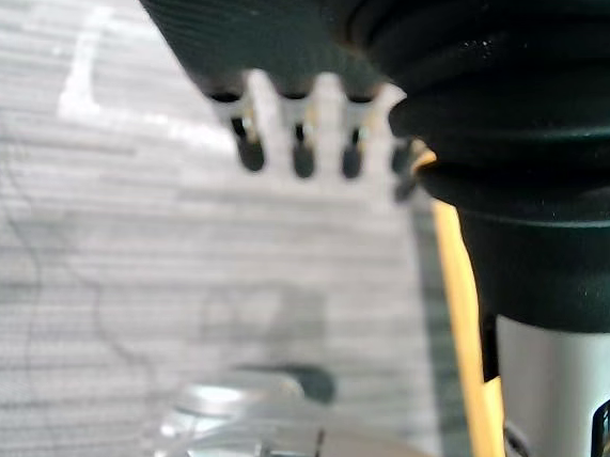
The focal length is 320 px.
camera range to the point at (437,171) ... 7.0 centimetres
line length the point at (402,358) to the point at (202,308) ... 37.4 centimetres
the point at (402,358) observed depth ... 59.7 centimetres
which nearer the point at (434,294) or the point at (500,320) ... The point at (500,320)
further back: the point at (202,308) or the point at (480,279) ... The point at (202,308)
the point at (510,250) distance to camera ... 6.2 centimetres
